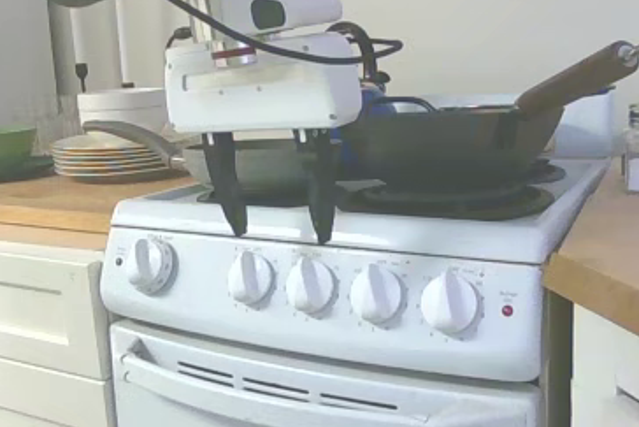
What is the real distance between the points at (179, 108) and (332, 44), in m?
0.178
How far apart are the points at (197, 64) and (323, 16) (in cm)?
13.7
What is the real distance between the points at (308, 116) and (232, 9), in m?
0.102
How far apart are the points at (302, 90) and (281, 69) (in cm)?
2.7
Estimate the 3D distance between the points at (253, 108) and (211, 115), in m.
0.052
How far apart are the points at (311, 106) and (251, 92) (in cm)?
6.3
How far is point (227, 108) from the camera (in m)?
0.599
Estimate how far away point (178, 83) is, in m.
0.630
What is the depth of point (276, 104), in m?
0.564
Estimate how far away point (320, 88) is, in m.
0.533
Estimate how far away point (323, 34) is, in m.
0.534
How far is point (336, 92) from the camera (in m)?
0.526
